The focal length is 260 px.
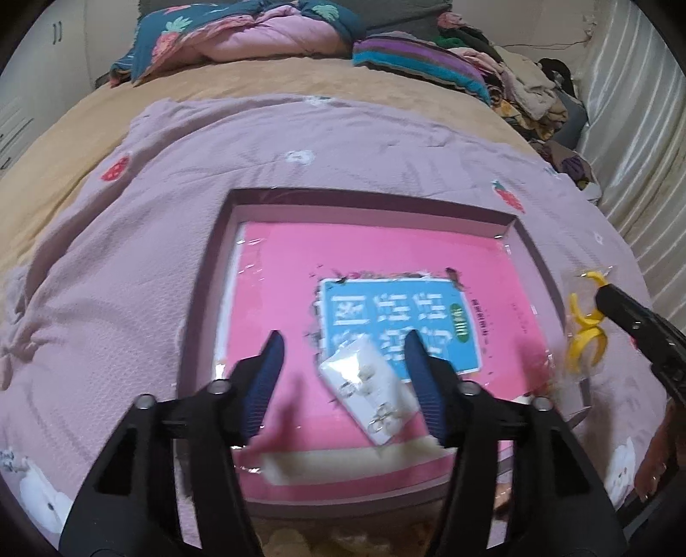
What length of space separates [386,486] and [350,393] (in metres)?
0.069

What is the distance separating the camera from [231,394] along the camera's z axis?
0.072m

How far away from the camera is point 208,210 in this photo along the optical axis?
8.65 inches

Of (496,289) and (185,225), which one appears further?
(496,289)

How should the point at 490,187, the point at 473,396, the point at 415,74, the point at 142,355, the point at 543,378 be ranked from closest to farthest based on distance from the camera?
1. the point at 473,396
2. the point at 142,355
3. the point at 543,378
4. the point at 490,187
5. the point at 415,74

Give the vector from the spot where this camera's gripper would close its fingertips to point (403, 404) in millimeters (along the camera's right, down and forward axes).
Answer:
(39, 49, 20)

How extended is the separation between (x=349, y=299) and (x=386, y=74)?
924 millimetres

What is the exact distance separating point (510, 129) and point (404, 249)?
0.811 m

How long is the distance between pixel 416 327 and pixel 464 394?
4.68 inches

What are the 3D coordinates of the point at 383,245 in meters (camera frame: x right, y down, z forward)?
(0.036, -0.025, 0.236)

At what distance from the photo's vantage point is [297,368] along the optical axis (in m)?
0.163

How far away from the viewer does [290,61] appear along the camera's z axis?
729 mm

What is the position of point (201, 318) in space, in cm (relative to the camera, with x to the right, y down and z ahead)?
(-9.0, 2.9, 14.9)

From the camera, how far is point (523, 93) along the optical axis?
1011 millimetres

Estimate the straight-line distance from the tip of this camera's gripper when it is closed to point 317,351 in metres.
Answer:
0.048

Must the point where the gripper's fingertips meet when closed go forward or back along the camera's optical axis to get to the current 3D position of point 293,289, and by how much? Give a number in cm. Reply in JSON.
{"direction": "forward", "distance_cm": 6.7}

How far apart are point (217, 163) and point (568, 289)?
458mm

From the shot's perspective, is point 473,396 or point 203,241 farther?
point 203,241

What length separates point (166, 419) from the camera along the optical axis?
62 mm

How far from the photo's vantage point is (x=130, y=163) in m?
0.233

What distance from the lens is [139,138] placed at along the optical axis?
0.272 meters

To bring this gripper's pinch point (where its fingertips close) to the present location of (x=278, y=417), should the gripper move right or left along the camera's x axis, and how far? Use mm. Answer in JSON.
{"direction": "left", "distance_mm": 40}

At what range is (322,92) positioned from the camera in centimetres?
49.2

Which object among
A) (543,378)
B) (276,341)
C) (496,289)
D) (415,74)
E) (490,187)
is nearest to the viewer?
(276,341)

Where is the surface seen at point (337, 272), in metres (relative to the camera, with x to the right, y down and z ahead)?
(-0.004, -0.001, 0.212)

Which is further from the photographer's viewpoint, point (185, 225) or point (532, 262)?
point (532, 262)

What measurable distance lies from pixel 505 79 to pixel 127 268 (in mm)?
1835
